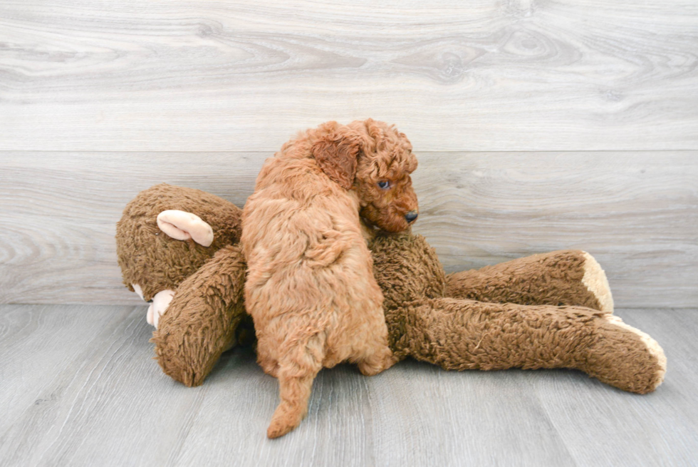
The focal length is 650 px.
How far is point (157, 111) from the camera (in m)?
0.842
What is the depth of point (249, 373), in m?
0.748
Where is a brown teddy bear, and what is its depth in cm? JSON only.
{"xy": [407, 282], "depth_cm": 75.0}
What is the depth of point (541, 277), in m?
0.794
